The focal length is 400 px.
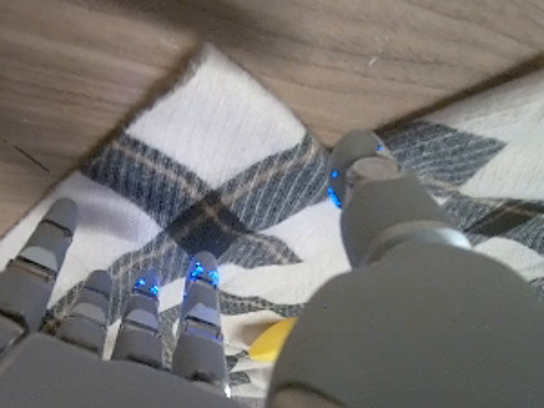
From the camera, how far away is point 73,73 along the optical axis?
5.94 inches

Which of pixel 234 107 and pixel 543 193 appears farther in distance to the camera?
pixel 543 193

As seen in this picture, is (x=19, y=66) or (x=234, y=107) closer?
(x=19, y=66)

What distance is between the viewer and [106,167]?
188 millimetres

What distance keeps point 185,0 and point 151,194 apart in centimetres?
9.2

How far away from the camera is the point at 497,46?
194 millimetres

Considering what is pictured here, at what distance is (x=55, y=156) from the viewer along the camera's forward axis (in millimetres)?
180

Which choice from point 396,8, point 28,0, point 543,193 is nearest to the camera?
point 28,0

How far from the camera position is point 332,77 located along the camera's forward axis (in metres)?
0.185

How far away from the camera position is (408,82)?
0.652ft

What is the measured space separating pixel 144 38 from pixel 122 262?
0.123 metres

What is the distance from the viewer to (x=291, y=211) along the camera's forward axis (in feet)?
0.765

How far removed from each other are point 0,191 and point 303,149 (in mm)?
155

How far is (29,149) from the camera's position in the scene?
6.83 inches

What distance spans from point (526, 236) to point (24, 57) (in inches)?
13.81

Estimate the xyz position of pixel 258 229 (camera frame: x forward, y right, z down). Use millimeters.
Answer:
(239, -9, 14)

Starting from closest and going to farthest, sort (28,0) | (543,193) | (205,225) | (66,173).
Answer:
(28,0) → (66,173) → (205,225) → (543,193)

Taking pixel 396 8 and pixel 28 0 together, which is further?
pixel 396 8

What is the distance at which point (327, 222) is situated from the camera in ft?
0.828

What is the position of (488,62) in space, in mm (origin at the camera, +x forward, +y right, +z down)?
(201, 85, -52)

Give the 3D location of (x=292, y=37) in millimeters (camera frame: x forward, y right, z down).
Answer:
(165, 5, -56)

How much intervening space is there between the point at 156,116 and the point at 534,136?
0.611 feet

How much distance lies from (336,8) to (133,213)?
0.127 meters
